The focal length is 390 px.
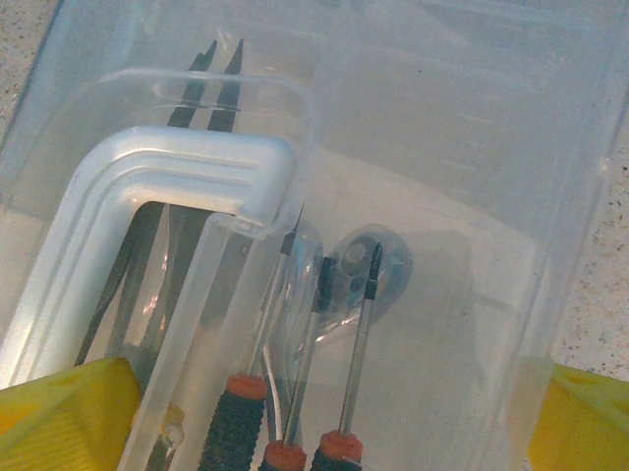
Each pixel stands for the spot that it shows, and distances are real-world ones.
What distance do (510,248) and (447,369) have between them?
0.07 m

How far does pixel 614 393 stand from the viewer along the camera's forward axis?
71mm

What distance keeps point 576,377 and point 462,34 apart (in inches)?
7.49

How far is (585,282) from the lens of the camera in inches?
7.14

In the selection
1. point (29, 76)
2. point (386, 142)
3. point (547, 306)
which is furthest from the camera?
point (29, 76)

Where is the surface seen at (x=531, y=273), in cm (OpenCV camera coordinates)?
(10.4, 1.6, 18.5)

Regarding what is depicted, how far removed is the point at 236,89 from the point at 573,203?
7.48 inches

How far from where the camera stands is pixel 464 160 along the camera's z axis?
0.645 ft

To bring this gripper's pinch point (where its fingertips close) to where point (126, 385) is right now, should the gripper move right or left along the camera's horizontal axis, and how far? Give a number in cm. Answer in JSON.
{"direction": "left", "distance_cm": 4.6}

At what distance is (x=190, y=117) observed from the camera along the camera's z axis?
227 millimetres

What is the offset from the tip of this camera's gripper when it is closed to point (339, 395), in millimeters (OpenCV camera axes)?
(10, 44, 100)

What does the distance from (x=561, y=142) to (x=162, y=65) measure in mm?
229

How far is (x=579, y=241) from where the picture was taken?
0.18 m

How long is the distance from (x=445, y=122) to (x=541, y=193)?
60 millimetres

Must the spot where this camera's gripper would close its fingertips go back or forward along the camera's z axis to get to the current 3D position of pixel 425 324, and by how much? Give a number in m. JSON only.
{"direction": "forward", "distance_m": 0.097}

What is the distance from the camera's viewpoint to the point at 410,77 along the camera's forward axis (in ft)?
0.68

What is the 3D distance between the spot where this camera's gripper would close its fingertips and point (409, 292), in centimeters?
11.0

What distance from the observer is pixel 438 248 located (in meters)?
0.19

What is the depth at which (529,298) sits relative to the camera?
18.4cm

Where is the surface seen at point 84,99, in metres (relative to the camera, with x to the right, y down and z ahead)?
(-0.147, -0.089, 0.242)

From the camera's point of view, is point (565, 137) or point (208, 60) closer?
point (565, 137)

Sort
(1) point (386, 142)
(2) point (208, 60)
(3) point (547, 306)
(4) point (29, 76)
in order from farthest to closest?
(4) point (29, 76) > (2) point (208, 60) > (1) point (386, 142) > (3) point (547, 306)

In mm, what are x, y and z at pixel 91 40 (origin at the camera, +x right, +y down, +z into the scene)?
(-145, -129, 246)

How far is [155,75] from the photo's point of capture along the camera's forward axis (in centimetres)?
23.5

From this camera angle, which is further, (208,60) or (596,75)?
(208,60)

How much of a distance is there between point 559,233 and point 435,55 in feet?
0.37

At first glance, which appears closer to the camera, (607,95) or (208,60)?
(607,95)
